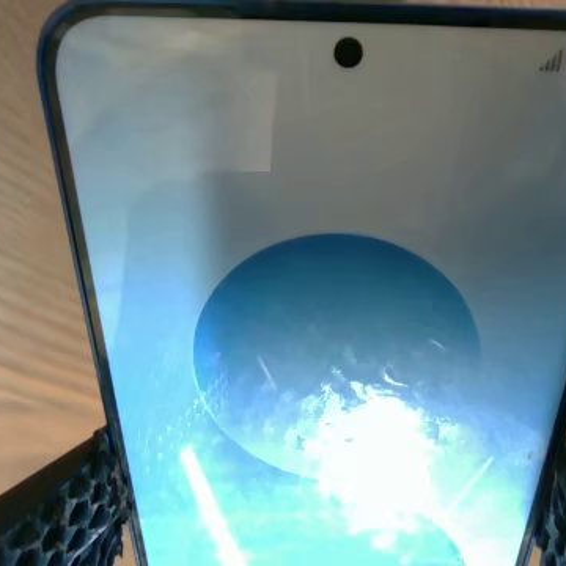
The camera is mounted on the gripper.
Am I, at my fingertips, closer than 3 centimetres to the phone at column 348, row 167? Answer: No
